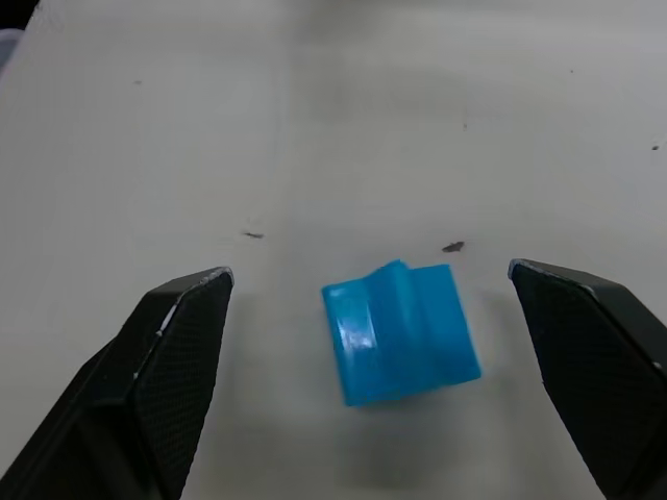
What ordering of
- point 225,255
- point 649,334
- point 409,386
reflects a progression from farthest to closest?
point 225,255, point 409,386, point 649,334

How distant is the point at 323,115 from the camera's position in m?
0.144

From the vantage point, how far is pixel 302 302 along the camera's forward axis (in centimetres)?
11.4

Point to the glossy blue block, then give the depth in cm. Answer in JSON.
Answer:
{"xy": [401, 331], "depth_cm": 9.1}

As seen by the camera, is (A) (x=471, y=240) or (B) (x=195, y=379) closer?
(B) (x=195, y=379)

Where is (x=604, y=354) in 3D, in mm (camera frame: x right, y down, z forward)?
(45, 18, 68)

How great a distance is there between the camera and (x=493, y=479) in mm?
88

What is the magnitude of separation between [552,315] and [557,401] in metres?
0.018

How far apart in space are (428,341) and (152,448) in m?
0.058

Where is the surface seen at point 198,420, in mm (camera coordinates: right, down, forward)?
(-26, 34, 79)

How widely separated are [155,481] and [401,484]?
0.180ft

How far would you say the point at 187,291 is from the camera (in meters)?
0.075

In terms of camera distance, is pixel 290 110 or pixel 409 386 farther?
pixel 290 110

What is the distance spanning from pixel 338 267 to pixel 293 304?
1.7 cm

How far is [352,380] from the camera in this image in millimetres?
90

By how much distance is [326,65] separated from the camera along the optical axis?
0.501 feet

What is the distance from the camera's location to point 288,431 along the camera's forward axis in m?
0.096

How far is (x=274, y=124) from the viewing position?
0.463ft
